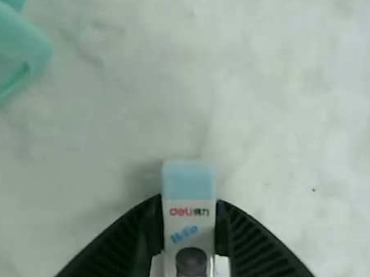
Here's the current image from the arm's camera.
<question>At what distance from the camera does the light-blue eraser at pixel (187, 184) appear, in cm?</question>
<answer>11.5</answer>
<question>Tell me how far into the scene the surface at (61, 83) sits, measured from the camera. I need it in cm.</question>
<answer>12.2</answer>
<question>What depth would a depth sensor at the camera report for the surface at (201, 160), in cm?</question>
<answer>12.2</answer>
